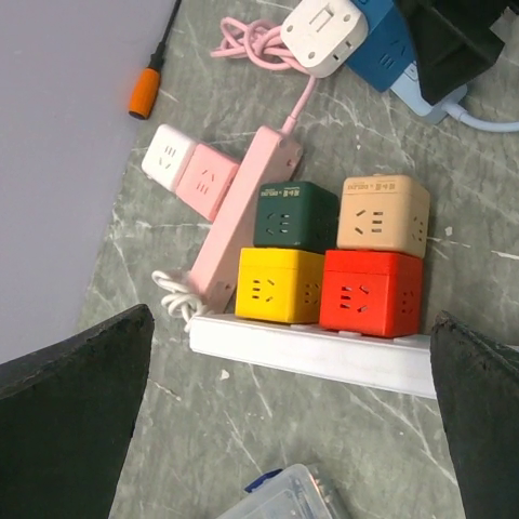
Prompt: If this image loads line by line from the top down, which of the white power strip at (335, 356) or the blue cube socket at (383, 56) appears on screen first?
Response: the blue cube socket

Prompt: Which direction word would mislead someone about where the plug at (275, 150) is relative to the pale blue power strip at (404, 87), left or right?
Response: right

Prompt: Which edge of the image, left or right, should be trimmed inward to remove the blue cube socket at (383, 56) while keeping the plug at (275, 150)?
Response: right

